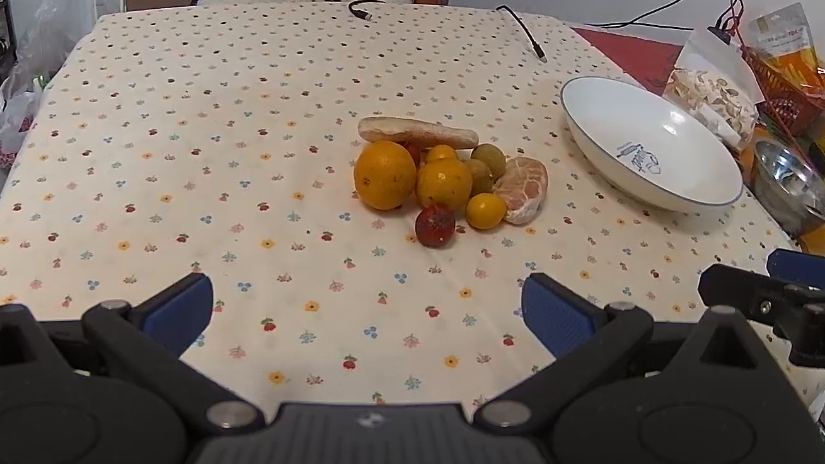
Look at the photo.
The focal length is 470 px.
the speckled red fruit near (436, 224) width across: 2.5 centimetres.
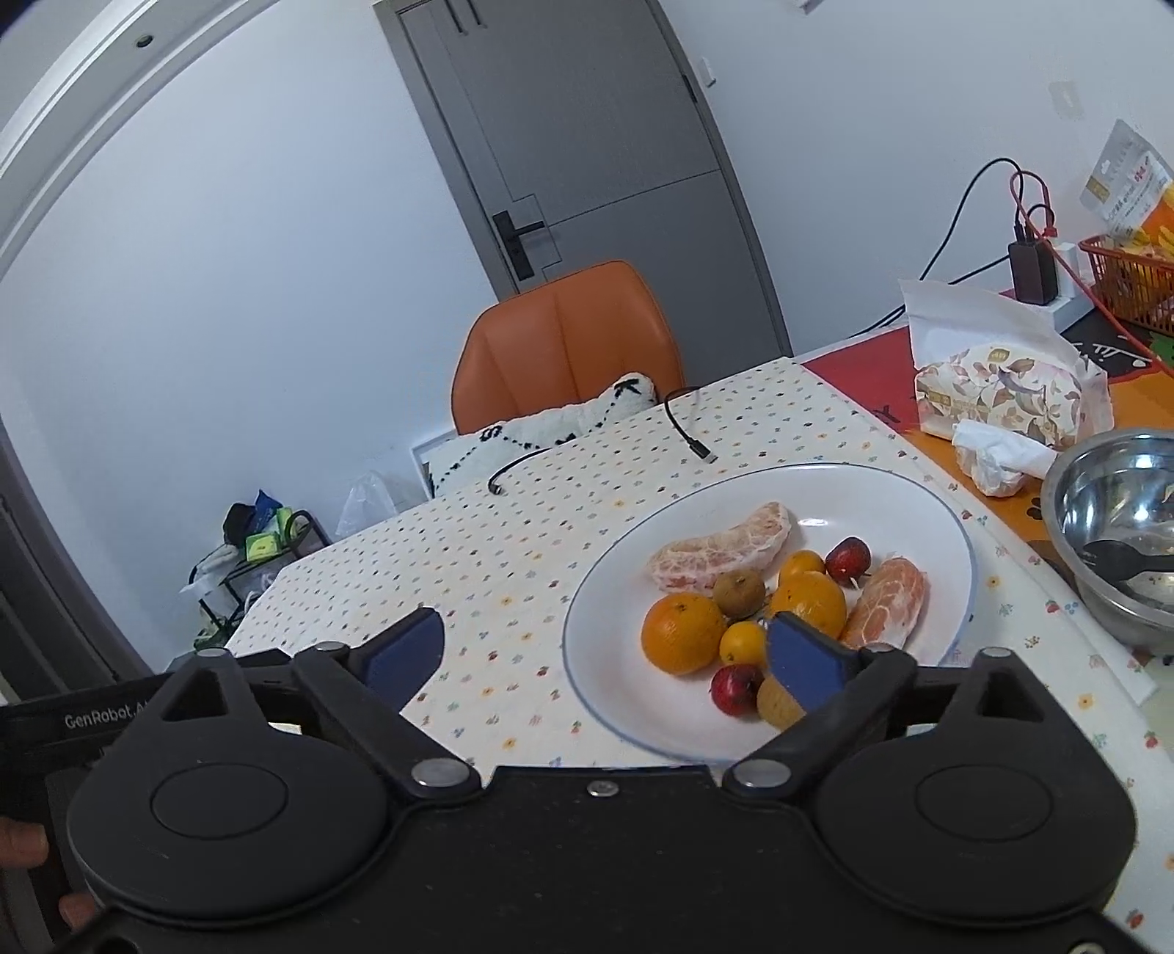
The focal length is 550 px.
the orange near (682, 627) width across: 3.8 centimetres.
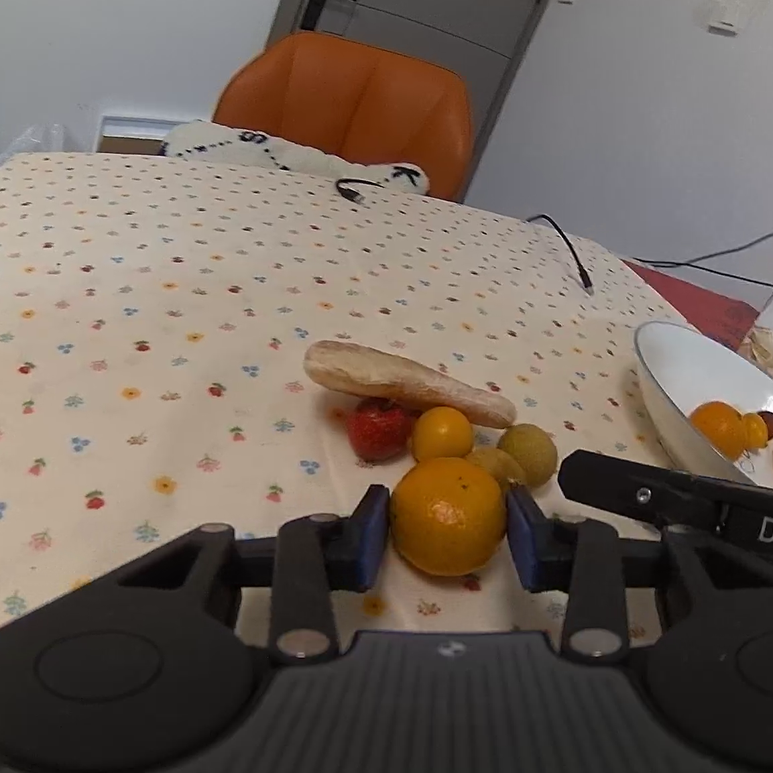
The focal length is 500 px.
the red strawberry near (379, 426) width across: 2.5 centimetres.
